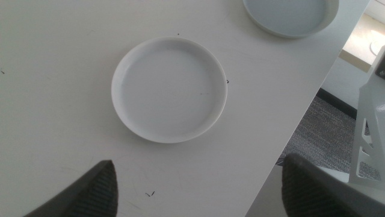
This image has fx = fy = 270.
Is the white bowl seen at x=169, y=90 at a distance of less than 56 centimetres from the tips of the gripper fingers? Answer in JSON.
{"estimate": true}
